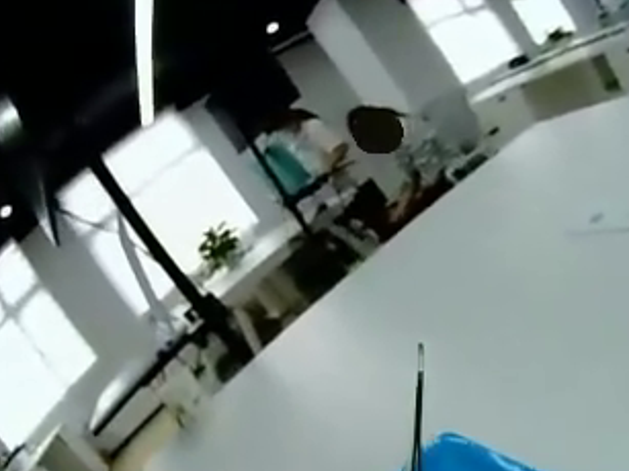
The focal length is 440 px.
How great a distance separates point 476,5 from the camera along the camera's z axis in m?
5.293

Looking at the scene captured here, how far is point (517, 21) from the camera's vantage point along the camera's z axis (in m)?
5.454

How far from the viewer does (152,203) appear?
4.310m

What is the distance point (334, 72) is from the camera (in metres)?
4.820

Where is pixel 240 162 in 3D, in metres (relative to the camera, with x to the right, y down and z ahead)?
(-0.818, -0.799, 4.653)

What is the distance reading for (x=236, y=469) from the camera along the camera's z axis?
0.416 m

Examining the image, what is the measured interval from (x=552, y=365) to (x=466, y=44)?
583.1cm

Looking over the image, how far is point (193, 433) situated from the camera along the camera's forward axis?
606mm

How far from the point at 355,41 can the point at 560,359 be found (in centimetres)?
409.8

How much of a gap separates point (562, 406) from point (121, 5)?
3.365m

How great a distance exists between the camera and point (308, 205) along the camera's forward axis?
2.388 meters

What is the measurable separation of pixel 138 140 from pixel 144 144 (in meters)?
0.089

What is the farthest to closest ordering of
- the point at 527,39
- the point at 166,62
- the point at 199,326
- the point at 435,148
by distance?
the point at 527,39 > the point at 166,62 > the point at 435,148 > the point at 199,326

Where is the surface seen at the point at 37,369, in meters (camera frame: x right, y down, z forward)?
(-2.981, 1.204, 3.715)

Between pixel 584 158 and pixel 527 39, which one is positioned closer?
pixel 584 158

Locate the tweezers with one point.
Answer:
(416, 437)

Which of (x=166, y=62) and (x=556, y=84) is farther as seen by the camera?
(x=166, y=62)

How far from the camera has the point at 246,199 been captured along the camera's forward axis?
4622 mm
